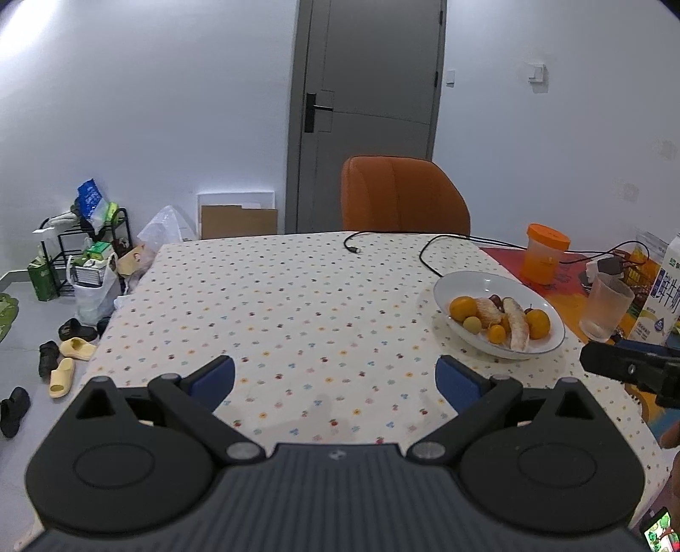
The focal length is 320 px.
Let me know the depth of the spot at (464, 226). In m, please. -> The depth is 0.918 metres.
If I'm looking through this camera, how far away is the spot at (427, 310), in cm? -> Approximately 44.7 centimetres.
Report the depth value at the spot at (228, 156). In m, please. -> The depth is 1.585 metres.
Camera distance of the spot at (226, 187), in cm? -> Approximately 166.7 centimetres.
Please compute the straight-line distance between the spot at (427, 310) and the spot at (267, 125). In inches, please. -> It's about 59.8 inches.
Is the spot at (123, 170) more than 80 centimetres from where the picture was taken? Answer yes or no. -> yes
